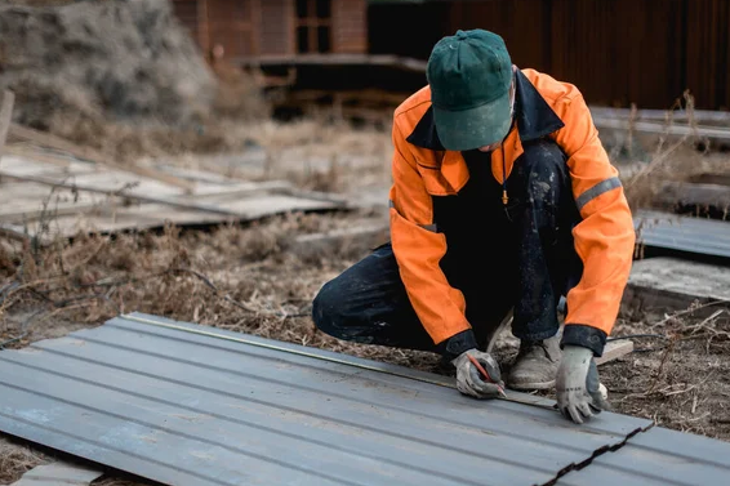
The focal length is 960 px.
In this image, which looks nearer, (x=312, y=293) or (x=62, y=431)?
(x=62, y=431)

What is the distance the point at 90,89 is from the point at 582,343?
10.6 m

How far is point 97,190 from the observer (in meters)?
6.09

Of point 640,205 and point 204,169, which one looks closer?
point 640,205

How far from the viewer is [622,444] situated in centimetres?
270

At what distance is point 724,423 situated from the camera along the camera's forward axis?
304cm

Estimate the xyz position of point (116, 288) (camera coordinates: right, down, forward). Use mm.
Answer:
(-1251, 228, 4840)

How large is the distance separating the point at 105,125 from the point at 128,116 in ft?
3.66

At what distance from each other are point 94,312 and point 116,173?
371cm

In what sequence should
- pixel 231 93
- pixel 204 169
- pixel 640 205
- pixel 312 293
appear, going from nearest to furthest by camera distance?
pixel 312 293 < pixel 640 205 < pixel 204 169 < pixel 231 93

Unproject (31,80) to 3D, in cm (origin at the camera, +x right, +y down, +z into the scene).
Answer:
(-404, -197, 1166)

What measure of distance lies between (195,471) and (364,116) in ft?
38.2

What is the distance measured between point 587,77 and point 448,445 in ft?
23.2

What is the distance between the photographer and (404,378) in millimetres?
3337

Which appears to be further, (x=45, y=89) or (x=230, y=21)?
(x=230, y=21)

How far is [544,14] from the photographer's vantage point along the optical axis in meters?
9.69

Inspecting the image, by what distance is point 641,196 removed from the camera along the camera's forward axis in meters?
5.60

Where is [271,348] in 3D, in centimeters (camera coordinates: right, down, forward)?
(-36, 41, 370)

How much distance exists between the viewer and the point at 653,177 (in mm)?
5753

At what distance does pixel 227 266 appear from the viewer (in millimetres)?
5495

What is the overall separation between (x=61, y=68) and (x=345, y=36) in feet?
31.0

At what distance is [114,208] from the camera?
568 cm

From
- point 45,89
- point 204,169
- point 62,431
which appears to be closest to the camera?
point 62,431
